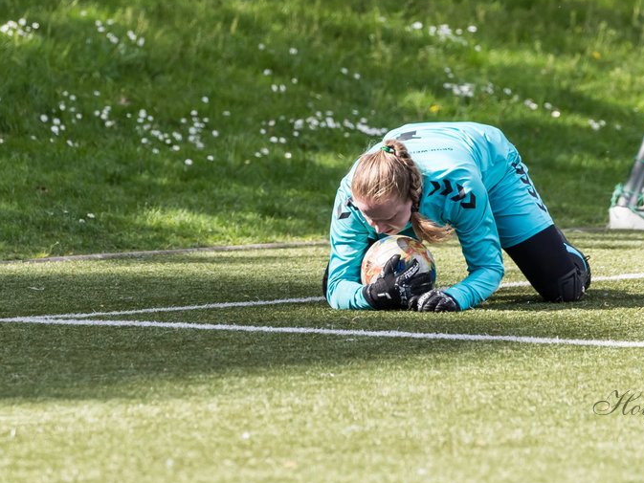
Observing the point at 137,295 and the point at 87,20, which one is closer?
the point at 137,295

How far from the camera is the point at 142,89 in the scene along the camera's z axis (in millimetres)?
21805

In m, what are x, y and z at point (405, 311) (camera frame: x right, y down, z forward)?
(0.31, 0.26, 11.13)

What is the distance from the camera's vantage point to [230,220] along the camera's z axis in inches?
721

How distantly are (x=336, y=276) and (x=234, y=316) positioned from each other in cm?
43

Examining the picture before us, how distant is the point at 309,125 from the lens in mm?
21932

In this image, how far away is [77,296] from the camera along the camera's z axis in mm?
12497

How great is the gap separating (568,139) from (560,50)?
3.36 m

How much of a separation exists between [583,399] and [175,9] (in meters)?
16.6

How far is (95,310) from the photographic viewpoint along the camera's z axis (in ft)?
38.3

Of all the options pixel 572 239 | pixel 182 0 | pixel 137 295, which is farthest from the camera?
pixel 182 0

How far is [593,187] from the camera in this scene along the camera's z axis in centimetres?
2119

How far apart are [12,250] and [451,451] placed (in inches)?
389

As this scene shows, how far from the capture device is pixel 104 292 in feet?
42.1

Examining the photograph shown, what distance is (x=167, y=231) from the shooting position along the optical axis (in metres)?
17.7

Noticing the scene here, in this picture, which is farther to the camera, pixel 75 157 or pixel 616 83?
pixel 616 83

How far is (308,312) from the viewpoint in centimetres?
1127

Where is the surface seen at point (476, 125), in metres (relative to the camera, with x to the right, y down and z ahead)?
(0.61, -0.46, 11.88)

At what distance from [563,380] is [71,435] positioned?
5.67ft

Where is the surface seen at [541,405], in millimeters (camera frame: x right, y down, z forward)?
(558, 417, 7671)

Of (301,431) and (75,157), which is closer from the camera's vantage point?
(301,431)

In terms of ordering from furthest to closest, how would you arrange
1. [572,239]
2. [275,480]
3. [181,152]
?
[181,152] > [572,239] > [275,480]

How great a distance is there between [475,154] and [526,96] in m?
13.4
